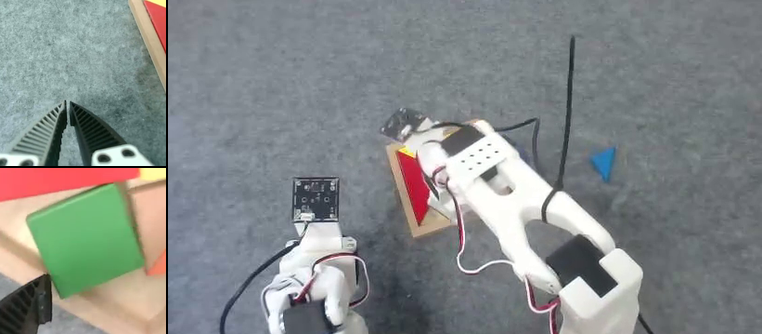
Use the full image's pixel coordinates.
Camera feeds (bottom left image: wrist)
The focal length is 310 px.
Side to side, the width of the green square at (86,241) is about four centimetres.
